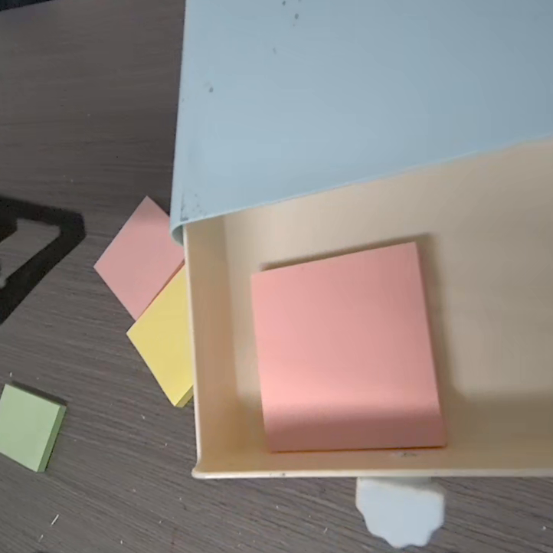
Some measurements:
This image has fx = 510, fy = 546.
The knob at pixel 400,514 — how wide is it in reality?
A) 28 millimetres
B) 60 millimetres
A) 28 millimetres
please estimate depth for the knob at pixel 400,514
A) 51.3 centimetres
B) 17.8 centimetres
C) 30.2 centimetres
B) 17.8 centimetres
